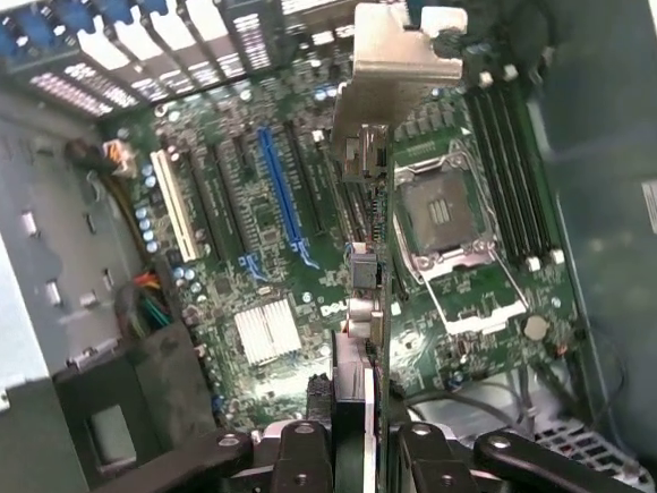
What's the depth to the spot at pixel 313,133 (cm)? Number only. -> 33.3
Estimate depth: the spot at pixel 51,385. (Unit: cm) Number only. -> 21.0
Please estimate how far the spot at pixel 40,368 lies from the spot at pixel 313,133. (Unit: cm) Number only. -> 22.6
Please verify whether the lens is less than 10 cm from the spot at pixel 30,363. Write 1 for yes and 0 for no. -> 0
